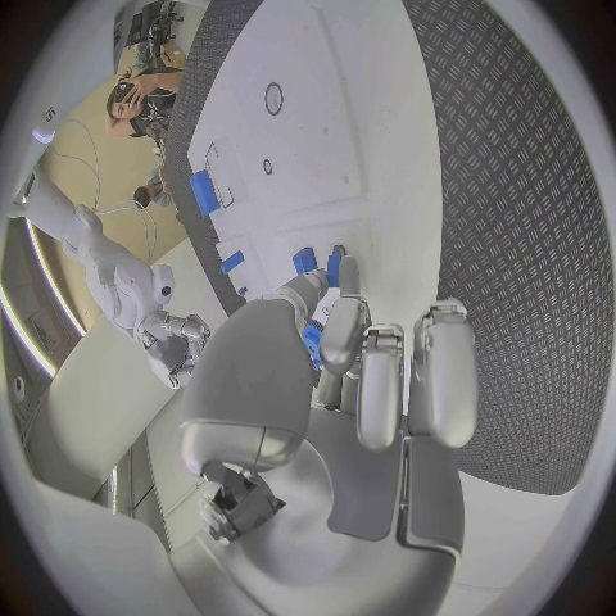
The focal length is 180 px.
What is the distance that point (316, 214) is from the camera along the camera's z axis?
0.447 ft

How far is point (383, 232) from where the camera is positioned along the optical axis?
110 millimetres

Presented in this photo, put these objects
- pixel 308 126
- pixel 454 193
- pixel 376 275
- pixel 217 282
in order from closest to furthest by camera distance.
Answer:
pixel 454 193 < pixel 308 126 < pixel 376 275 < pixel 217 282

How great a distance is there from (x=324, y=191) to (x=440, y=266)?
0.094 m

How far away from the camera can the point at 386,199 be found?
9.6cm

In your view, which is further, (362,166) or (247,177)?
(247,177)

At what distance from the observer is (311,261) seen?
157 mm

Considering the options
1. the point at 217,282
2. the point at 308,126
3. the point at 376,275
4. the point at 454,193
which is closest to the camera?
the point at 454,193

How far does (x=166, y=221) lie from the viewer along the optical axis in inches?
69.85

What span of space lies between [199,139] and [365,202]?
11.10 inches

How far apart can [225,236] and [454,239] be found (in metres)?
0.328

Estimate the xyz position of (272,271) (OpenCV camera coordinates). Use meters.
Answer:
(-0.052, -0.043, 0.229)

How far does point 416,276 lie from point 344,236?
0.059m

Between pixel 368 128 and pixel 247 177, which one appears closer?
pixel 368 128

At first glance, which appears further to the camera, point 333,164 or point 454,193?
point 333,164

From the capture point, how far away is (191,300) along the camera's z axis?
1.357 meters

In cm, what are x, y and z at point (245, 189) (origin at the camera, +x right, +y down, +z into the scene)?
(-7.8, -11.6, 18.0)

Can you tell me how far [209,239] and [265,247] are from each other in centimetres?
26.9

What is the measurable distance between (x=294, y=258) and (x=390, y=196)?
0.091 m

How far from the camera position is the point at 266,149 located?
0.128 m

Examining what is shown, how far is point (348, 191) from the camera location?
0.105 m

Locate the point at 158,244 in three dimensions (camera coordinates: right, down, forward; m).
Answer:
(-1.981, -0.691, 1.688)

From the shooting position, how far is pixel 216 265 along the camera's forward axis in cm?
44.4
